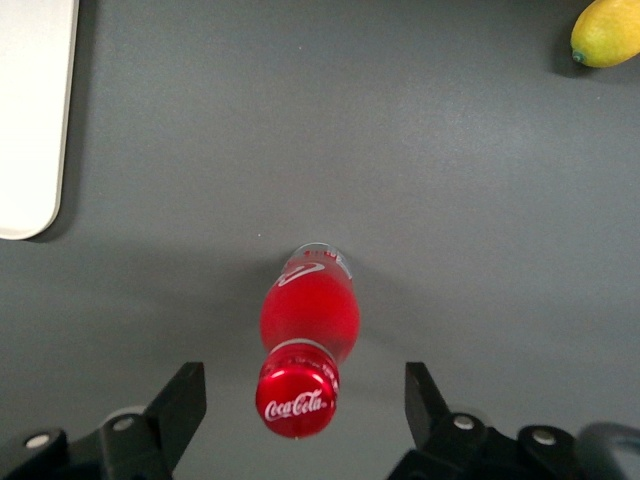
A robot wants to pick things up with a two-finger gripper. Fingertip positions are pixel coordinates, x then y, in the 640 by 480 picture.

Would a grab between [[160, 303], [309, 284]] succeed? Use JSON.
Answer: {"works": false, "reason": "misses"}

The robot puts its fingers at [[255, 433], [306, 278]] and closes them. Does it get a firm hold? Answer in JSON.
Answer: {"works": true}

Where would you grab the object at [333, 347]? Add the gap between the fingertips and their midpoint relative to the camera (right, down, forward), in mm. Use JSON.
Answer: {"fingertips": [[239, 340], [365, 344]], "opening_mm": 53, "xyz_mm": [-9, 43, 164]}

